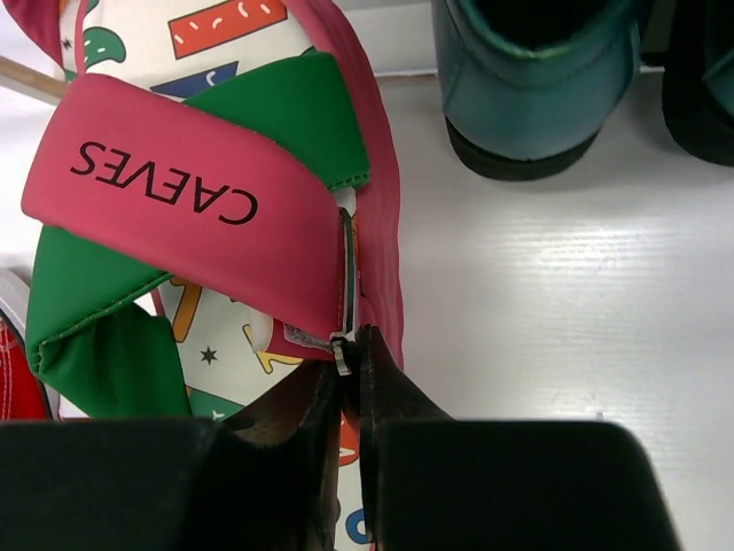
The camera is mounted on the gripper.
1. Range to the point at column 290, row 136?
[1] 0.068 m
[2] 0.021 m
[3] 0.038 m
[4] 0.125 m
4
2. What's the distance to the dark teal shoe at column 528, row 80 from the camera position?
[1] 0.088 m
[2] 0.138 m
2
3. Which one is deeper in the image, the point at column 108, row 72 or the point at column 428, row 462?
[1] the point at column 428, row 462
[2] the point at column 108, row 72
2
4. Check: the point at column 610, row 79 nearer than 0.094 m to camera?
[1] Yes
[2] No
2
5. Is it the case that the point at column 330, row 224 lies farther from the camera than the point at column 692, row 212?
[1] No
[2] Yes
1
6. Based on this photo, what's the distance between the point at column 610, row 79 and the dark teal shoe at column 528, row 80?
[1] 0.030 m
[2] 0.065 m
1
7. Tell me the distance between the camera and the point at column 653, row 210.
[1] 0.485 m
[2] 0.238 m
2
